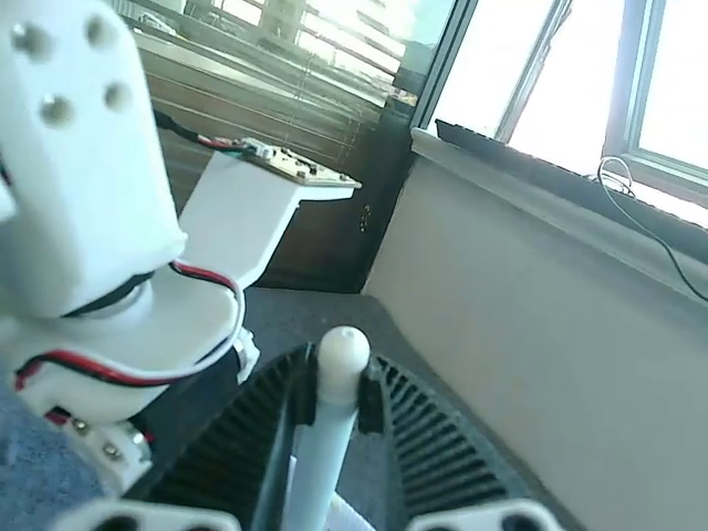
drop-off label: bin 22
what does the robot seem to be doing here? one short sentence The gripper is holding a white rod-like object between its black fingers.
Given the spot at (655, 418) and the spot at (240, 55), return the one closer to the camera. The spot at (655, 418).
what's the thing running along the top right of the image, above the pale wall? a window with a sill
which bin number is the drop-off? bin 22
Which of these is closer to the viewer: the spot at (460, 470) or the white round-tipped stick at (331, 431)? The spot at (460, 470).
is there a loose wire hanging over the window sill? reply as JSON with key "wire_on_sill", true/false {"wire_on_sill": true}
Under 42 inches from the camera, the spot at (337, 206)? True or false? True.
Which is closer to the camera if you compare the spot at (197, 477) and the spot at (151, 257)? The spot at (197, 477).
